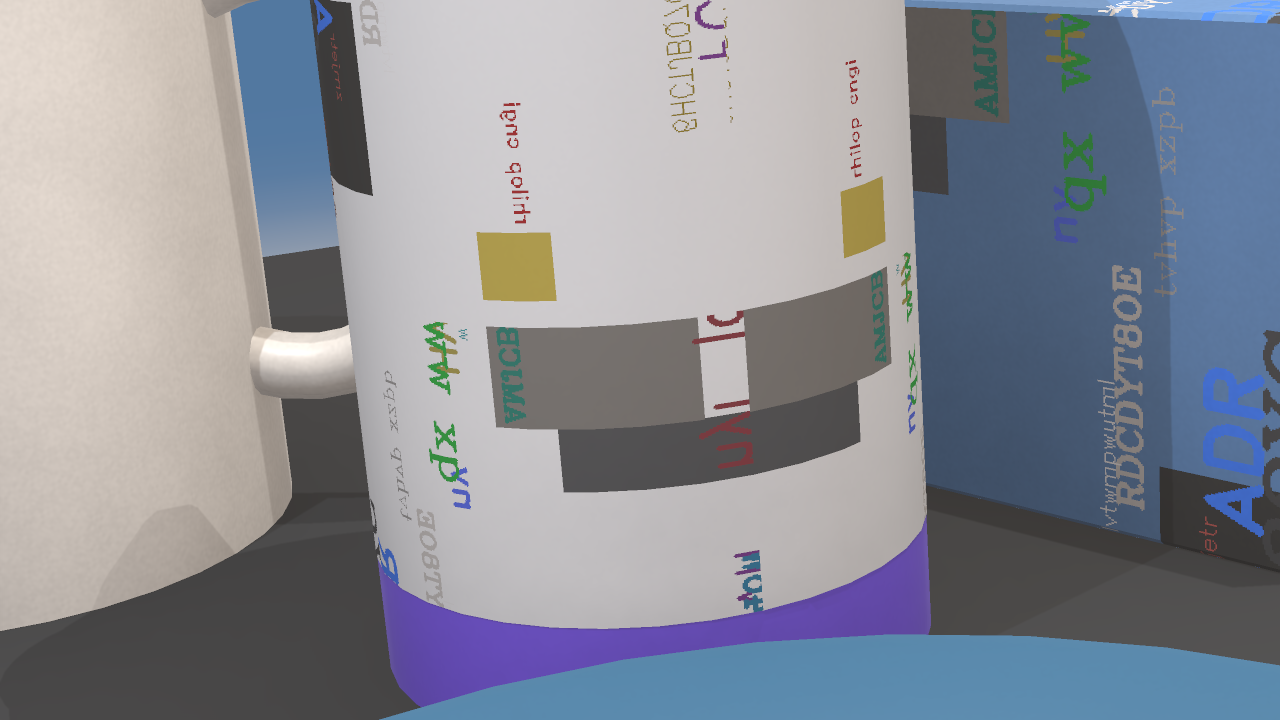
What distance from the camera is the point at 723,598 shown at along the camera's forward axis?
24.1 centimetres

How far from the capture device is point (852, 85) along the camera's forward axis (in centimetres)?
23.6

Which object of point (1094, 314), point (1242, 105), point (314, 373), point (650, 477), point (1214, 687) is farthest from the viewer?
point (314, 373)

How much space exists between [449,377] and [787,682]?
0.165 ft

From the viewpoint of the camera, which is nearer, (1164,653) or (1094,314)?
(1164,653)

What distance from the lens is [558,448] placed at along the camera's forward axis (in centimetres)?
23.6

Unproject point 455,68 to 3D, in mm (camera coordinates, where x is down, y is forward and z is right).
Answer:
(-31, 227, -19)

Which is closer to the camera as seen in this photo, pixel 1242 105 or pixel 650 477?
pixel 650 477

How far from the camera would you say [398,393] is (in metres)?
0.25

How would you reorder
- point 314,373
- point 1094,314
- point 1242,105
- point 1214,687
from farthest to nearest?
point 314,373, point 1094,314, point 1242,105, point 1214,687

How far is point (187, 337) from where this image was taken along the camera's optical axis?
0.30m

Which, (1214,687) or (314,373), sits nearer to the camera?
(1214,687)

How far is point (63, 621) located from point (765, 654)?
11.5cm

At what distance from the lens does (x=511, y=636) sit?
0.24m

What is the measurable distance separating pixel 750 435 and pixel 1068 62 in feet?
0.26

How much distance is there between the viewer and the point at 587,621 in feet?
0.79

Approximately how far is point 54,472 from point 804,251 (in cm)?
11.6

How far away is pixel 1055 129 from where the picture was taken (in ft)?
0.94

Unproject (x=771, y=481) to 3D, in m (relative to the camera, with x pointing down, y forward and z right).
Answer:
(0.013, 0.239, 0.015)

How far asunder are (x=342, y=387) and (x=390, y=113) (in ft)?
0.30

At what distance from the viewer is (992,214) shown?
0.30m

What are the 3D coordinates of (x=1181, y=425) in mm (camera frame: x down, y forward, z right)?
(9, 284, 71)
